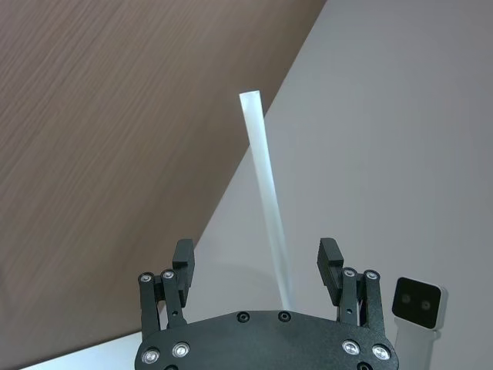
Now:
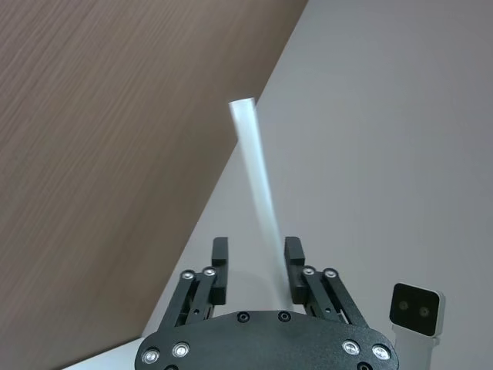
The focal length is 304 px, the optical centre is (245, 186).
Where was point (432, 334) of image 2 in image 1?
[433, 326]
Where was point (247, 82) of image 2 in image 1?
[263, 82]
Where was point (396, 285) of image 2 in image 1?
[399, 279]
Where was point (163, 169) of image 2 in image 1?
[179, 164]
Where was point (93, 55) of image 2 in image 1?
[116, 53]
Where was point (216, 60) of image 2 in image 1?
[232, 59]
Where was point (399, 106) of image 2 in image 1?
[415, 107]
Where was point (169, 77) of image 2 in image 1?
[187, 75]
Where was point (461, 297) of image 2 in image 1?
[473, 300]
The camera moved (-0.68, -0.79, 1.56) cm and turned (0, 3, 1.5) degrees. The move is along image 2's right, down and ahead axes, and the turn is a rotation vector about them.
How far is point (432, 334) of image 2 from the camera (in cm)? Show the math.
In image 1: (433, 326)
Lens distortion: small
Corrected for the turn = (433, 326) rotated by (0, -3, -1.5) degrees = (415, 317)
Shift in x = 415 - 432 = -17 px
Pixels from centre = 415 - 245 = 170 px
Depth = (focal length * move right - pixels from centre * move ahead) / shift = (304 * (-0.68) - 170 * 1.56) / (-17) = (-206.72 - 265.2) / (-17) = -471.92 / (-17) = 27.8 cm
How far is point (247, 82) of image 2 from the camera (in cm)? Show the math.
In image 1: (263, 82)
Lens distortion: small
Corrected for the turn = (263, 82) rotated by (0, -3, -1.5) degrees = (244, 82)
Shift in x = 244 - 247 = -3 px, too small to triangulate
Depth ≈ 77.1 cm
